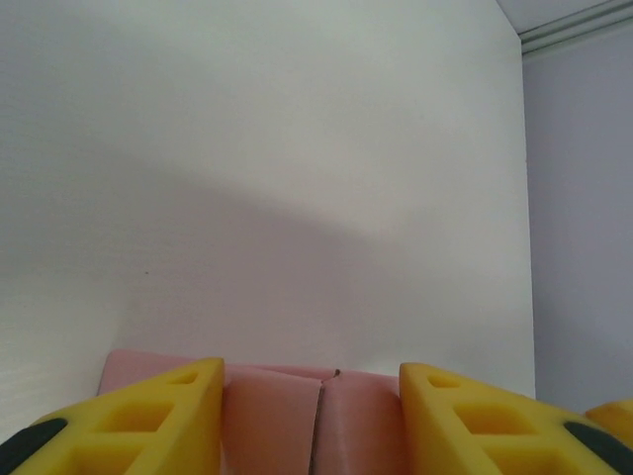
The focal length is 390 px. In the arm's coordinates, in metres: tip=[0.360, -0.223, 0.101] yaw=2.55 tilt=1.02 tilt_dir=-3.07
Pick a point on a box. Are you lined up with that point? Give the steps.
Box: pixel (318, 423)
Spot straight below the gripper: (321, 381)
Offset right in the image: about -0.014 m
Offset up in the image: about -0.004 m
Image right, in the arm's axes = (cos(yaw), sin(yaw)) = (cos(2.55), sin(2.55)) = (-0.830, 0.558)
Image up, in the arm's axes = (-sin(yaw), cos(yaw)) = (-0.558, -0.830)
Move = offset right * image right + offset up * image up = -0.014 * (-0.830, 0.558) + (-0.004) * (-0.558, -0.830) = (0.014, -0.004) m
Goal = tip + move = (0.360, -0.223) + (0.014, -0.004) = (0.374, -0.227) m
Length of the move = sqrt(0.014^2 + (-0.004)^2) = 0.015 m
Lined up (within 0.02 m)? 0.015 < 0.02, so yes
